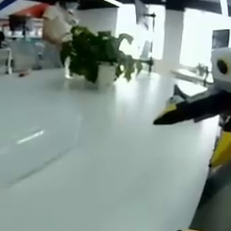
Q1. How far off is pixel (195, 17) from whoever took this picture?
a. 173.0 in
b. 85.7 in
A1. a.

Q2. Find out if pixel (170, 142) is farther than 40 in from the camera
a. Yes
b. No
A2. b.

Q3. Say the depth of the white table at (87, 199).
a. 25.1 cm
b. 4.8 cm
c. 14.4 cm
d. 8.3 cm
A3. a.

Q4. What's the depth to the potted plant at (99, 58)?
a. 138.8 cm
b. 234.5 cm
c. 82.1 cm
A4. c.

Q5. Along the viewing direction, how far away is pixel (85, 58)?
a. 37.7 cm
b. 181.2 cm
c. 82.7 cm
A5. c.

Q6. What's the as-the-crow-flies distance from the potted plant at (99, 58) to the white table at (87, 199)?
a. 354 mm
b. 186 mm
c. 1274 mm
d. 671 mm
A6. d.

